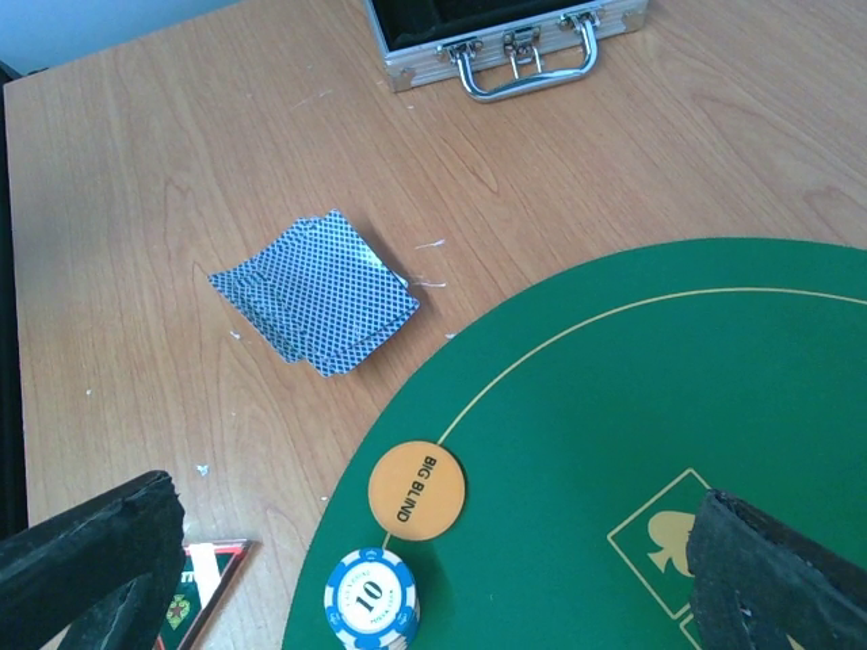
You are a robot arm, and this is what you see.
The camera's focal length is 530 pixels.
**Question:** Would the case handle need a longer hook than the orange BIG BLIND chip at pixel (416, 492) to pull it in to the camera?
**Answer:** yes

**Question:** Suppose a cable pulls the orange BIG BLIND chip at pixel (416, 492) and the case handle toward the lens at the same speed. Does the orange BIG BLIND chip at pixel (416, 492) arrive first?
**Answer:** yes

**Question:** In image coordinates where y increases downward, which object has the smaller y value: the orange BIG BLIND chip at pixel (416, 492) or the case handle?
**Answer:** the case handle

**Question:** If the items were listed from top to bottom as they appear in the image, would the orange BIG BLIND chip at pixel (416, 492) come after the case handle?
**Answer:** yes

